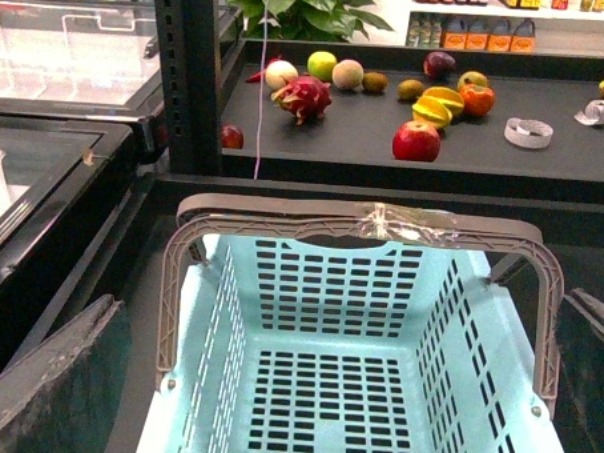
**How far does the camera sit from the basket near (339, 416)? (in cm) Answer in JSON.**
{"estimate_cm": 61}

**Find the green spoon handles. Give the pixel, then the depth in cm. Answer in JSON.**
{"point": null, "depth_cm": null}

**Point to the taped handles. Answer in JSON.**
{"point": [366, 225]}

